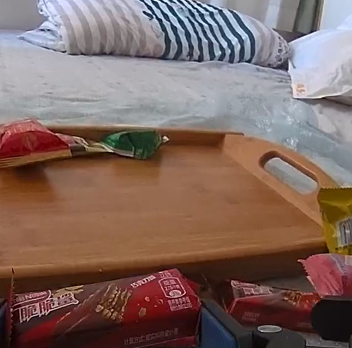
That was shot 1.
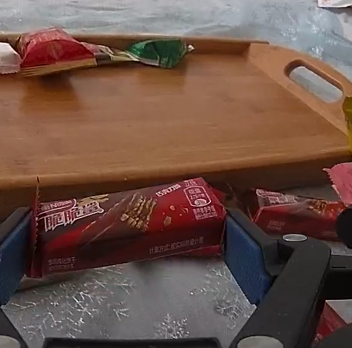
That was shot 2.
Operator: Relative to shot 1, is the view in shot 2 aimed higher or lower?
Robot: lower
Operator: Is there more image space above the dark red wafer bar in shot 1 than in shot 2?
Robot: yes
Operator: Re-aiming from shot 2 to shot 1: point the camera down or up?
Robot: up
